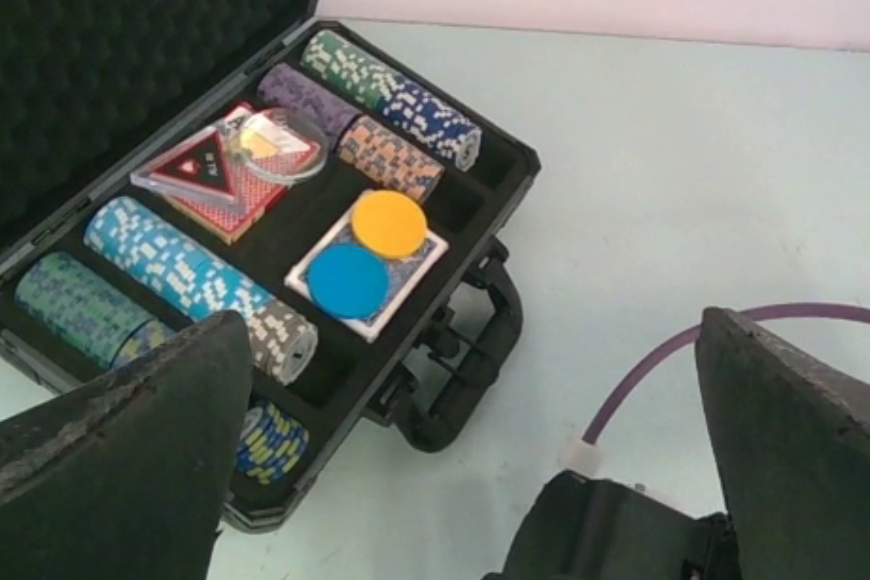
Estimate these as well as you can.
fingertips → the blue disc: 36 cm
